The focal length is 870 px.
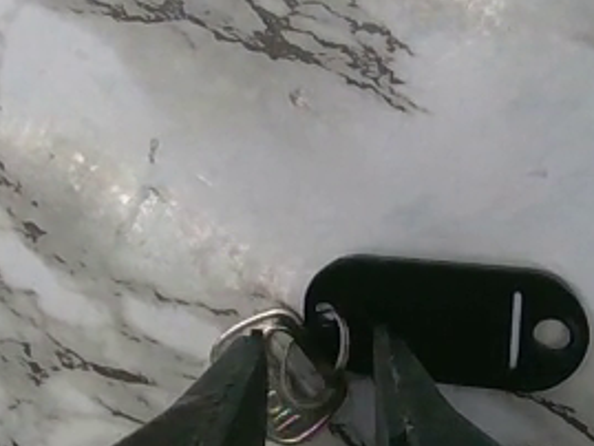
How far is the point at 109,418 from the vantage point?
174mm

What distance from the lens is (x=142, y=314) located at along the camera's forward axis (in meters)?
0.17

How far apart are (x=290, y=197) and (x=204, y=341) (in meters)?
0.03

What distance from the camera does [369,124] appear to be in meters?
0.15

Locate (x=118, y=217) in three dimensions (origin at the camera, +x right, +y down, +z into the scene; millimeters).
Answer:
(-33, -1, 166)

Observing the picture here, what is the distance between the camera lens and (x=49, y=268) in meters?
0.17

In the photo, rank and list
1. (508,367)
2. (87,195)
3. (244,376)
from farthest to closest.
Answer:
1. (87,195)
2. (508,367)
3. (244,376)

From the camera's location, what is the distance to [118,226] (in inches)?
6.54

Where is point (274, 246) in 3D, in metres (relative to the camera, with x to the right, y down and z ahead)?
(-0.004, 0.004, 0.157)

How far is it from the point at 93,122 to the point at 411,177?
0.198 feet

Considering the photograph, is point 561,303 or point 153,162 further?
point 153,162

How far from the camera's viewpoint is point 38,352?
0.18 m

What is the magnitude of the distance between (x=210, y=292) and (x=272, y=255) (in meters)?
0.01

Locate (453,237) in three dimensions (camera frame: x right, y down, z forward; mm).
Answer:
(27, 2, 147)

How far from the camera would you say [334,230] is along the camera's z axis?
15.3 cm

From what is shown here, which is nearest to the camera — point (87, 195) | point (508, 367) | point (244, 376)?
point (244, 376)

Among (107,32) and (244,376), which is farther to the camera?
(107,32)

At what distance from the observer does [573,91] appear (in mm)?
137

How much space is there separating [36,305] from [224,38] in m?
0.07

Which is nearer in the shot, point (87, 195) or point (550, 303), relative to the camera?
point (550, 303)

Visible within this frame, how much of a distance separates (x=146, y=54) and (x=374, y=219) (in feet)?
0.17

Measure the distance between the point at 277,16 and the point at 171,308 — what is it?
5.7 cm

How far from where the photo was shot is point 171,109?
159 mm
